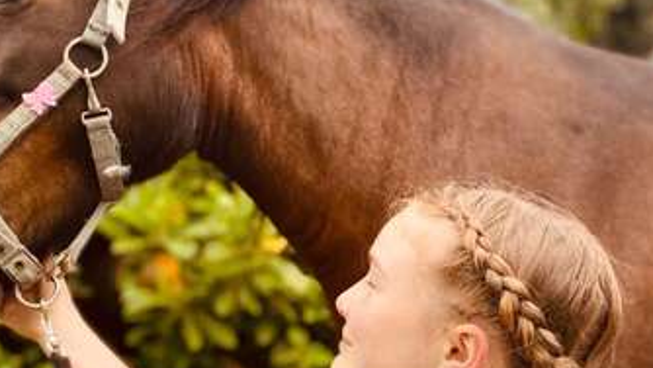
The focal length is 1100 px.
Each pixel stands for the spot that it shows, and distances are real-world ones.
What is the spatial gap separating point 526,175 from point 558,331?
685 millimetres

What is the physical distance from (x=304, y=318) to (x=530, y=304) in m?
1.81

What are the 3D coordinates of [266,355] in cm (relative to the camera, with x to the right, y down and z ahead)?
(-17, 50, 319)

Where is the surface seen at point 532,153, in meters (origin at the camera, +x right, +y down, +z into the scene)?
(0.36, -0.05, 1.93)

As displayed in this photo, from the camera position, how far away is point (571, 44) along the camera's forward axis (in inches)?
84.7

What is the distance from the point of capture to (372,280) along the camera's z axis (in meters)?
1.33

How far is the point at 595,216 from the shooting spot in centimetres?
191

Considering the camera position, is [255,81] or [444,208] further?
[255,81]

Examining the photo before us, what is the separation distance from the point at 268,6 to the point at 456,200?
2.36ft

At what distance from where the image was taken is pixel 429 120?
6.42 feet

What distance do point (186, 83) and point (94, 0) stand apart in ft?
0.68

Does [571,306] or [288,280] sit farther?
[288,280]

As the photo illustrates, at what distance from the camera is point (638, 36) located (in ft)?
42.5

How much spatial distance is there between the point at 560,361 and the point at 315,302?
1731 millimetres

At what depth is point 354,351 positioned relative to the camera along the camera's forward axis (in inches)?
52.1

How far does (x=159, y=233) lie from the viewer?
9.27 feet

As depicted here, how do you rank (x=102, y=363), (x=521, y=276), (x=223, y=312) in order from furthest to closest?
(x=223, y=312) → (x=102, y=363) → (x=521, y=276)

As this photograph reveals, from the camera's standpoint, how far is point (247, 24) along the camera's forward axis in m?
1.91

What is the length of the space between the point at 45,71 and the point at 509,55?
32.7 inches

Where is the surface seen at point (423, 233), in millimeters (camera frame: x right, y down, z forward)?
(113, 59, 1296)

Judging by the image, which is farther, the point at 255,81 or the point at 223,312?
the point at 223,312

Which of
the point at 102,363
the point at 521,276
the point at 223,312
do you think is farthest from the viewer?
the point at 223,312

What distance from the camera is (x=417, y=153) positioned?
1941 mm
